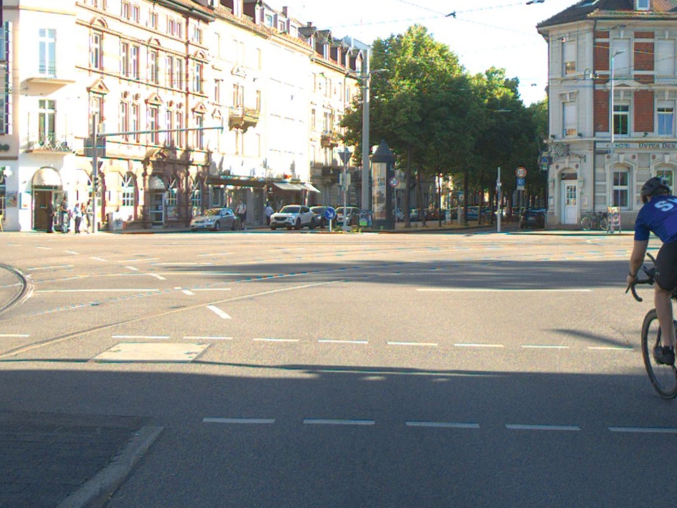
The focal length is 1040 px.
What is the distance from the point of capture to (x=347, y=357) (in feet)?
31.9

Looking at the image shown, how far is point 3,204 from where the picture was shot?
60.9m

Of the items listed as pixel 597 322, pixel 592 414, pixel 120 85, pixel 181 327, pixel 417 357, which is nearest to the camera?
pixel 592 414

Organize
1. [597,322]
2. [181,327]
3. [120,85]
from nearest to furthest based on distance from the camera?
[181,327]
[597,322]
[120,85]

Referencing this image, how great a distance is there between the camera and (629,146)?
57017 mm

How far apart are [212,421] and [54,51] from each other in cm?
5491

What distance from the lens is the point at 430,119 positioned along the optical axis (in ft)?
225

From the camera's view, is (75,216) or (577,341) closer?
(577,341)

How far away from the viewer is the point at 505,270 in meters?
20.6

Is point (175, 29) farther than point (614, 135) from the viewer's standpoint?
Yes

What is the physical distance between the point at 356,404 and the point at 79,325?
521cm

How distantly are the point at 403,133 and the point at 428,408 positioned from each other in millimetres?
60226

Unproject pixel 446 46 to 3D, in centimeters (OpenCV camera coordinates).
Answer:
(735, -1343, 6986)

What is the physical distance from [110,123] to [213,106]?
50.1ft

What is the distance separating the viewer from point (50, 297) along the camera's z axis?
1512cm

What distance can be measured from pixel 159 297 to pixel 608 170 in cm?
4587

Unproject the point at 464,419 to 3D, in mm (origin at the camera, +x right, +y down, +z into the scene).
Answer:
(872, 1091, 7244)

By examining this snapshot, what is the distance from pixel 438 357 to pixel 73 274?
1155 cm

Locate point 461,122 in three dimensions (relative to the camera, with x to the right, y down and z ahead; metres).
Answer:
(8.14, -8.26, 68.62)

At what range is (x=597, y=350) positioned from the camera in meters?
10.5

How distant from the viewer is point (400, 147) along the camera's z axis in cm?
7004

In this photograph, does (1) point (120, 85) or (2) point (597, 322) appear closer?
(2) point (597, 322)

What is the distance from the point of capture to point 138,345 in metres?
10.3
